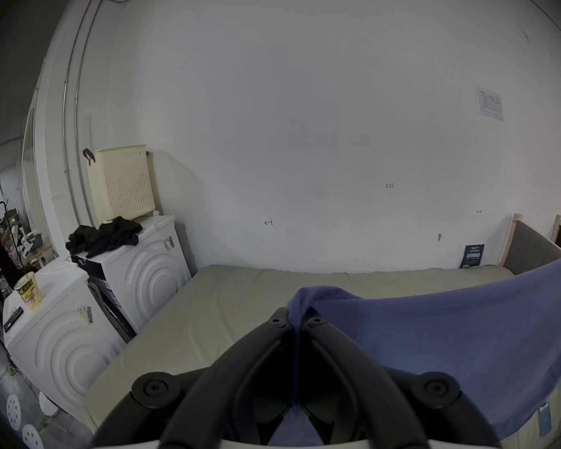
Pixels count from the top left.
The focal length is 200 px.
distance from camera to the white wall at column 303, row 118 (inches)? The camera is 33.7 in from the white wall at column 303, row 118.
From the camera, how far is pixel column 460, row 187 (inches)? Close to 29.1 in.
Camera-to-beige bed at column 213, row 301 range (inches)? I'd say 35.0 in.
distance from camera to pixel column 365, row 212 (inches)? It's about 37.1 in away.
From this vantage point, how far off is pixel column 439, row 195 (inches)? Approximately 31.3 in.
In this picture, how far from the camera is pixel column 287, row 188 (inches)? Roughly 39.6 in.
